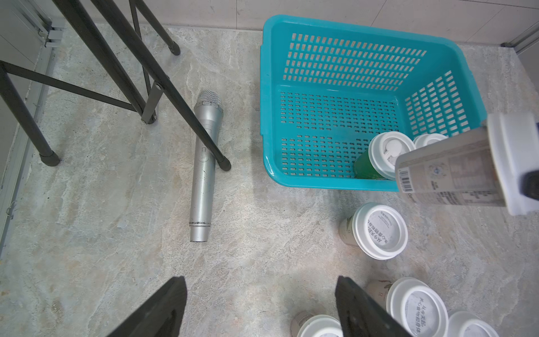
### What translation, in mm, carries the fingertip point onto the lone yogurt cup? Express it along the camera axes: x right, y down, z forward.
(160, 20, 163)

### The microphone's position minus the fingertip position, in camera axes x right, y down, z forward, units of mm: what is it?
(-91, -68, 196)

